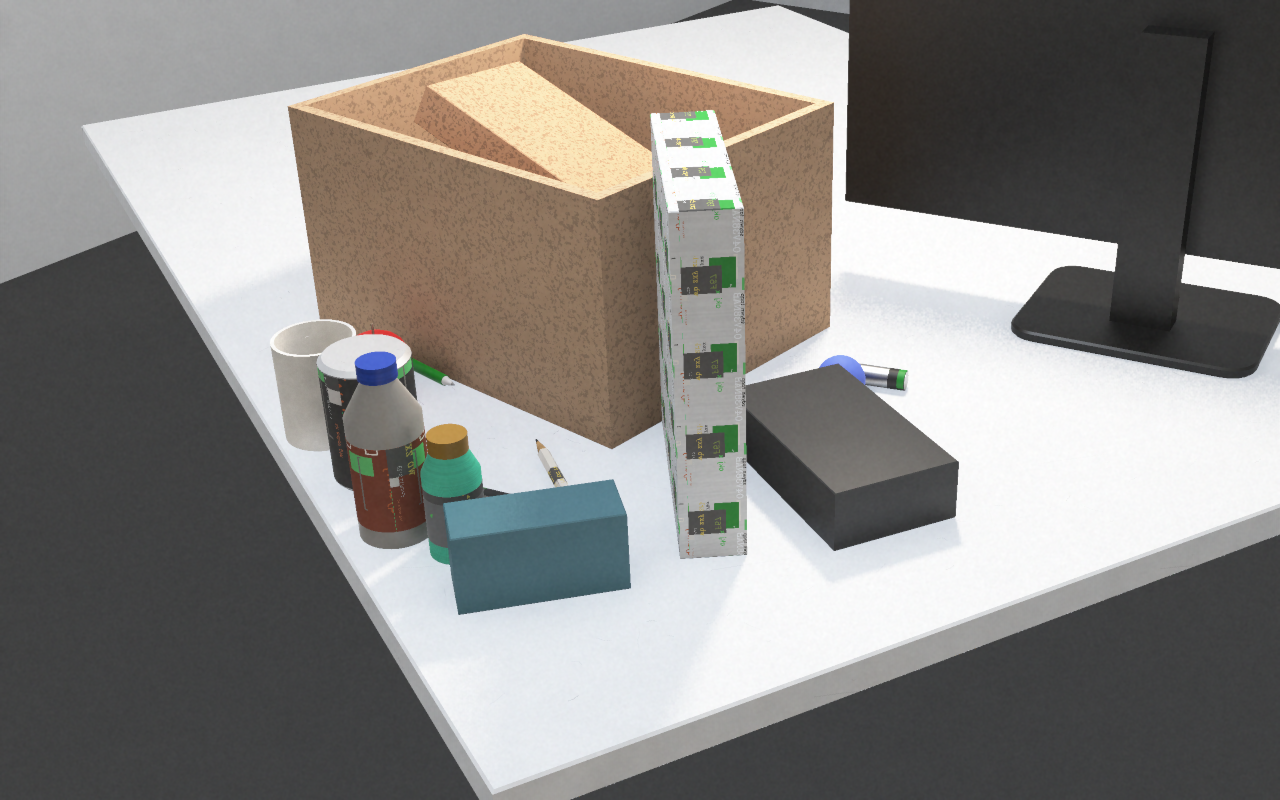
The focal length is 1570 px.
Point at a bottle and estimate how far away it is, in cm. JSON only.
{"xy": [386, 455], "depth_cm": 114.2}
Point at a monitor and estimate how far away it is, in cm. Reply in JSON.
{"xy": [1087, 154], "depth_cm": 142.3}
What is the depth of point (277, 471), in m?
2.636
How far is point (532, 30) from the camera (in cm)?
456.1
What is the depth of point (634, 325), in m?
1.274
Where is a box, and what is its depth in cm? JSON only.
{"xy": [701, 331], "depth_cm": 106.6}
